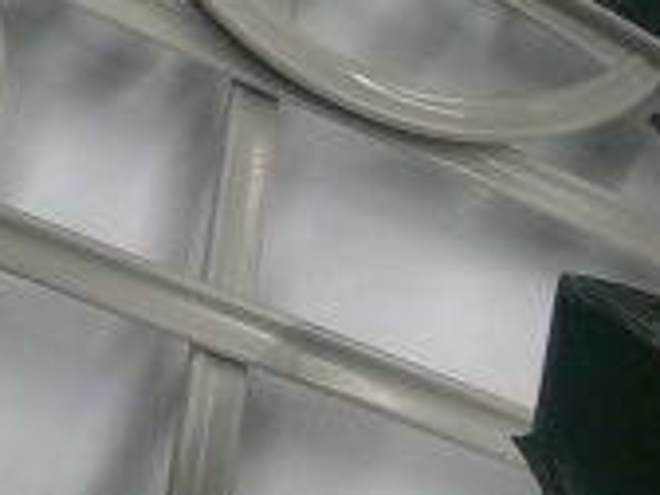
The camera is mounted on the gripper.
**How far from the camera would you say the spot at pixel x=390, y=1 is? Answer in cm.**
Approximately 23.3 cm.

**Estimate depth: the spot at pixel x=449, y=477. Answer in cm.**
17.3 cm, roughly.

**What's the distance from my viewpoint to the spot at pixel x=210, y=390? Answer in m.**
0.144 m, roughly.

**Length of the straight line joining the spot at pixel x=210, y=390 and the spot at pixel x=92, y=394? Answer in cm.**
roughly 2.6 cm

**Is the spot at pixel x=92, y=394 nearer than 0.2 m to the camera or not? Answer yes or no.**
yes

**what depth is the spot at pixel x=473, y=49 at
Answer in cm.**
It's about 23.3 cm away.

